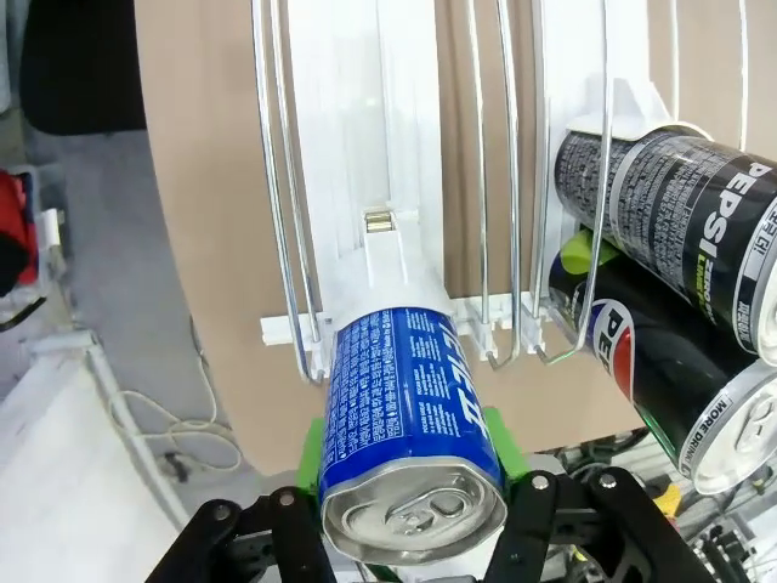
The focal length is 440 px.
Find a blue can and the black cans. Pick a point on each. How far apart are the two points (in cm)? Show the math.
Blue can: at (406, 388), depth ≈ 11.9 cm
Black cans: at (675, 243), depth ≈ 11.4 cm
Difference in the image plane ≈ 9.2 cm
Depth difference = 11.9 - 11.4 = 0.5 cm
Total distance = √(difference in the image plane² + depth difference²) = √(9.2² + 0.5²) = 9.2 cm
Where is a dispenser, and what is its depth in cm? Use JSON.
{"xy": [364, 181], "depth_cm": 20.4}
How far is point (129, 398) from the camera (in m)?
1.319
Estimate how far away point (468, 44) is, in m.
0.179
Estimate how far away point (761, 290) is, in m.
0.083
